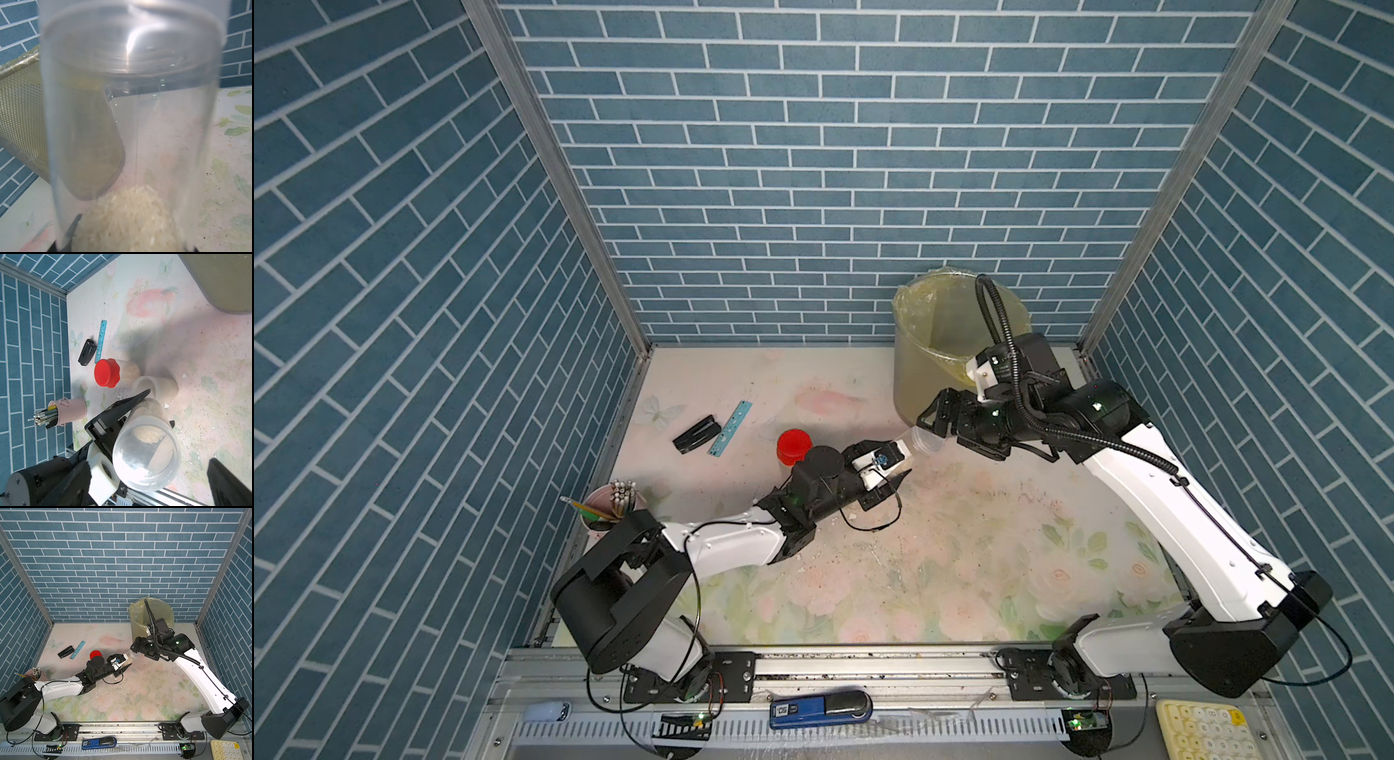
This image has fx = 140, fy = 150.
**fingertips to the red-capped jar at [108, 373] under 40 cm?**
yes

